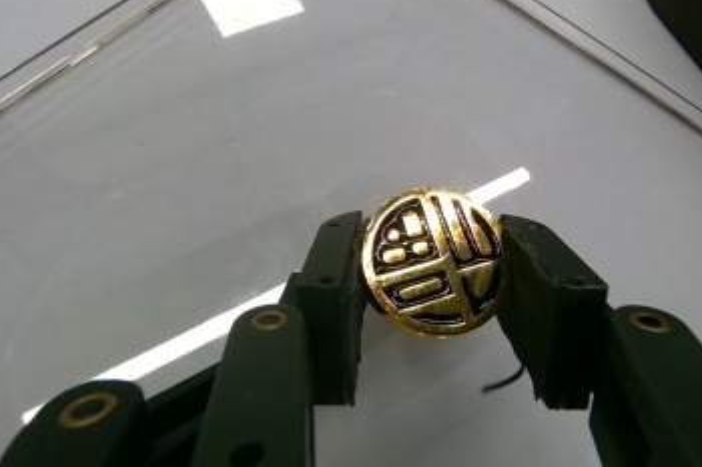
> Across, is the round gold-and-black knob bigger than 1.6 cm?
yes
